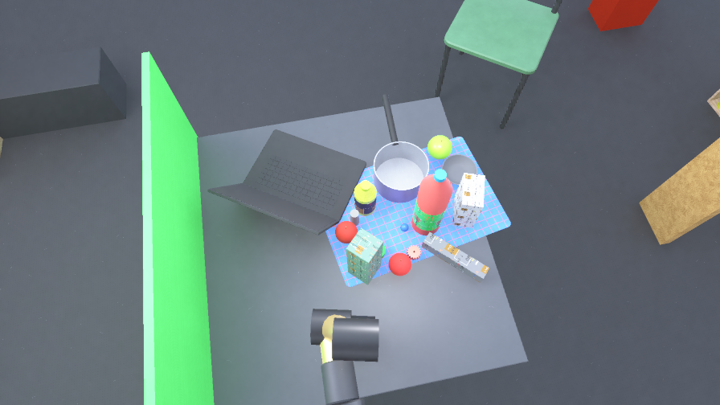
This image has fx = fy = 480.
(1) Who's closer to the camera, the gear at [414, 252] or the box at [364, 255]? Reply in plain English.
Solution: In the depth comparison of the gear at [414, 252] and the box at [364, 255], the closer one is the box.
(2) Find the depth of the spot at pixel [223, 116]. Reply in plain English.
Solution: Looking through the camera, the spot at pixel [223, 116] is about 2.57 m away.
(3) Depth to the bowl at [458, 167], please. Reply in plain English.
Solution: The bowl at [458, 167] lies at roughly 1.55 m from the camera.
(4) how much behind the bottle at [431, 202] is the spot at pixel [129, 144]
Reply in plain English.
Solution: Along the optical axis, the spot at pixel [129, 144] is offset behind the bottle at [431, 202] by 1.25 m.
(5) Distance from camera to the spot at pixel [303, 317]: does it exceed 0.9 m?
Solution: Yes
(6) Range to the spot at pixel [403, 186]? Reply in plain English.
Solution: By my estimate, the spot at pixel [403, 186] is 1.52 m from the camera.
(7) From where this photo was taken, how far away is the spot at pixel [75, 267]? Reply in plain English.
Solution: Seen from the camera, the spot at pixel [75, 267] lies at a depth of 2.21 m.
